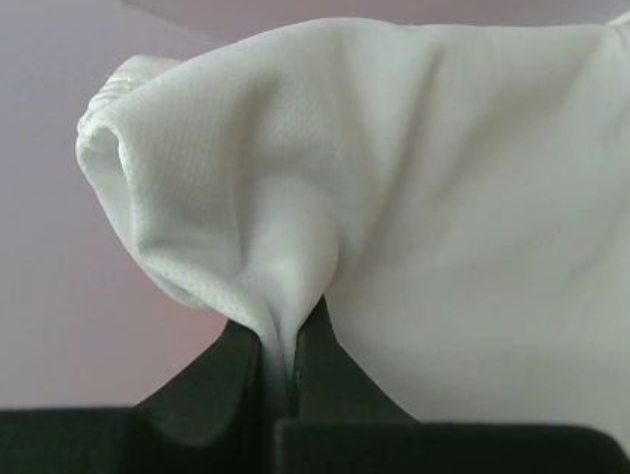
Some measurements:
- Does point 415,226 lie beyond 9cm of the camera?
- Yes
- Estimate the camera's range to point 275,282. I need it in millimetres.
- 117mm
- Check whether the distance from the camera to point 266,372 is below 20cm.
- Yes
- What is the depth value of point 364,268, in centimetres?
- 14.1cm
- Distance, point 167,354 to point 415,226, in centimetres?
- 28.7cm
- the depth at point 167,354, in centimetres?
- 39.2cm
